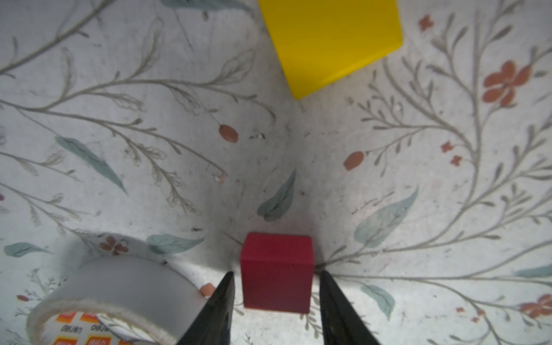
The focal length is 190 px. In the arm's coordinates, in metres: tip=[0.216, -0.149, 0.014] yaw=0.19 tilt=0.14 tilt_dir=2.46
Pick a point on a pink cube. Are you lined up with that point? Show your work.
Pink cube: at (277, 269)
Spot straight below the gripper: (274, 284)
Error right in the image ~ 0.002 m
Error up in the image ~ 0.017 m
Image right, in the arm's axes = (cos(yaw), sin(yaw)) = (cos(0.19), sin(0.19)) = (0.982, 0.189)
Image up, in the arm's axes = (-sin(yaw), cos(yaw)) = (-0.189, 0.982)
Move = error right * image right + error up * image up = 0.002 * (0.982, 0.189) + 0.017 * (-0.189, 0.982) = (-0.001, 0.017) m
Goal = tip + move = (0.216, -0.149) + (-0.001, 0.017) = (0.215, -0.132) m
Distance to move = sqrt((-0.001)**2 + 0.017**2) = 0.017 m
Lined up (within 0.02 m)? 0.017 < 0.02, so yes
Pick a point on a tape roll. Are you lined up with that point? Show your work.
Tape roll: at (119, 298)
Spot straight below the gripper: (274, 284)
Error right in the image ~ -0.069 m
Error up in the image ~ 0.000 m
Image right, in the arm's axes = (cos(yaw), sin(yaw)) = (cos(0.19), sin(0.19)) = (0.982, 0.189)
Image up, in the arm's axes = (-sin(yaw), cos(yaw)) = (-0.189, 0.982)
Move = error right * image right + error up * image up = -0.069 * (0.982, 0.189) + 0.000 * (-0.189, 0.982) = (-0.068, -0.013) m
Goal = tip + move = (0.216, -0.149) + (-0.068, -0.013) = (0.148, -0.162) m
Distance to move = sqrt((-0.068)**2 + (-0.013)**2) = 0.069 m
Lined up (within 0.02 m)? 0.069 >= 0.02, so no
